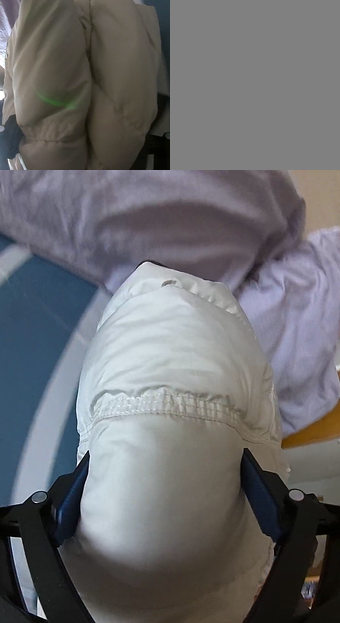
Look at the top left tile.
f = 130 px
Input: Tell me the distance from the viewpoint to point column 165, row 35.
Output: 12 cm
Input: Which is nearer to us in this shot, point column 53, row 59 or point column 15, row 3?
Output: point column 53, row 59
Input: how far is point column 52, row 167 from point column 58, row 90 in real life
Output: 5 cm
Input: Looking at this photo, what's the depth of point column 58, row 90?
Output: 6 cm
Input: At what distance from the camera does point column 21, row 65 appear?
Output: 7 cm
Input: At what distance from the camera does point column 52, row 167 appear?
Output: 7 cm
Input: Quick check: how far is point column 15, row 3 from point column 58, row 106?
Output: 36 cm
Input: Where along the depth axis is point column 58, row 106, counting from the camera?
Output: 7 cm
